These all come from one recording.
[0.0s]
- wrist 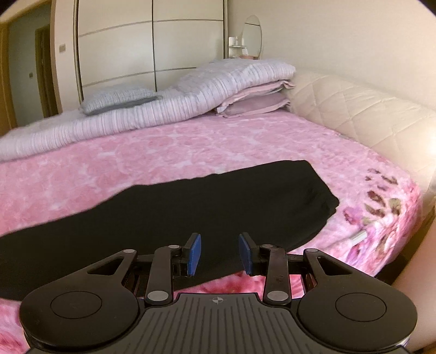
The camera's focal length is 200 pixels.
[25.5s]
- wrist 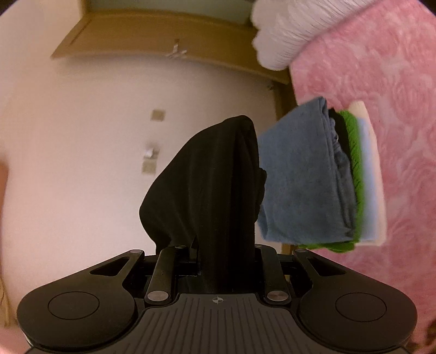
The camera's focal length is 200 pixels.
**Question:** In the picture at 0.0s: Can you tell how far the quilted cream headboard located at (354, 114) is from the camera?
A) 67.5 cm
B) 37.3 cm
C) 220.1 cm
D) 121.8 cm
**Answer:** A)

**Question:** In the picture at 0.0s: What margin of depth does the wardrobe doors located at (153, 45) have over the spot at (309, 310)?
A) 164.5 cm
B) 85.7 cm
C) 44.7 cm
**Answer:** A)

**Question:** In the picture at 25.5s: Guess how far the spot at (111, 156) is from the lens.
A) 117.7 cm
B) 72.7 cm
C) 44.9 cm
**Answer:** A)

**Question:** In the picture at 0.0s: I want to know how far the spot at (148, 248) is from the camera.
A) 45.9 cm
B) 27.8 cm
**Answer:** B)

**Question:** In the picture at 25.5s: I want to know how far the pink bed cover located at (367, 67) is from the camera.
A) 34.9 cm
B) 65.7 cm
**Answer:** A)

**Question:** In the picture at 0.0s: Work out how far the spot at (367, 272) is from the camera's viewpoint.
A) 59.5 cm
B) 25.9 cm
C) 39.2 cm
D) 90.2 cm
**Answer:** C)

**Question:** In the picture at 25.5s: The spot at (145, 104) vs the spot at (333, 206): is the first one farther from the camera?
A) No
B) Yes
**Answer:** B)

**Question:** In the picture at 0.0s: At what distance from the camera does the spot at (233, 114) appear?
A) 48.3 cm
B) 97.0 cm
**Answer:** B)

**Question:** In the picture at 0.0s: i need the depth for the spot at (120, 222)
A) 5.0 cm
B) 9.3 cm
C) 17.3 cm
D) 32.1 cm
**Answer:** D)

